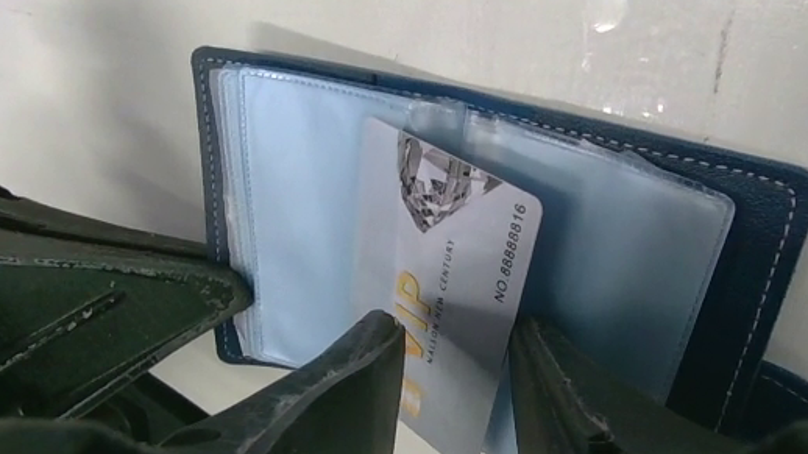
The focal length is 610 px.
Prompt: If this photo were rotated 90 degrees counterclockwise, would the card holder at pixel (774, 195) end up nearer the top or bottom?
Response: Top

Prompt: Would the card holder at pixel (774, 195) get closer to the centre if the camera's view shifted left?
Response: No

